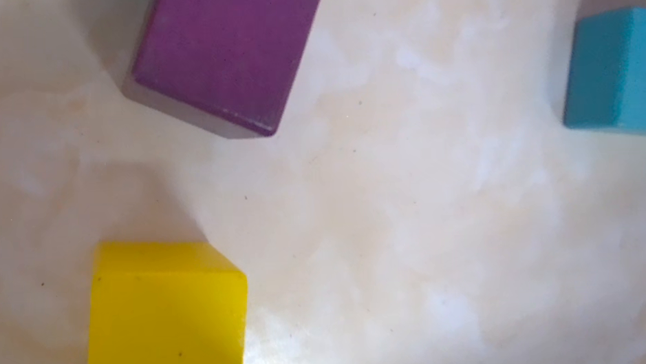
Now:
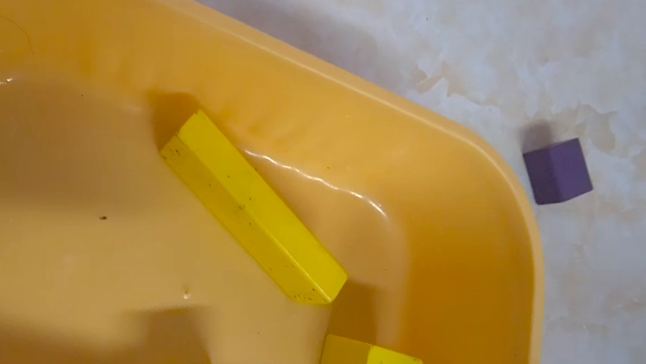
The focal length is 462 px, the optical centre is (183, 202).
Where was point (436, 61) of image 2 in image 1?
out of view
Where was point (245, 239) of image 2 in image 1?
out of view
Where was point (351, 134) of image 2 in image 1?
out of view
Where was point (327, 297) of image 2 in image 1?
out of view
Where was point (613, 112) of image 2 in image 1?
out of view
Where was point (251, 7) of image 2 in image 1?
out of view
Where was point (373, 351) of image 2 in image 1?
out of view
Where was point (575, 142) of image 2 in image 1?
out of view
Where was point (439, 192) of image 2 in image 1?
out of view
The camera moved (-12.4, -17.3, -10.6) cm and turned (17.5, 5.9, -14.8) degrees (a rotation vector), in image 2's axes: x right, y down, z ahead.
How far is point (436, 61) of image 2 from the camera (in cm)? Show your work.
Match in image 1: out of view, so can't triangulate
Estimated depth ≈ 26.6 cm
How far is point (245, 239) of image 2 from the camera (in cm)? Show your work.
Match in image 1: out of view, so can't triangulate
Estimated depth ≈ 20.0 cm
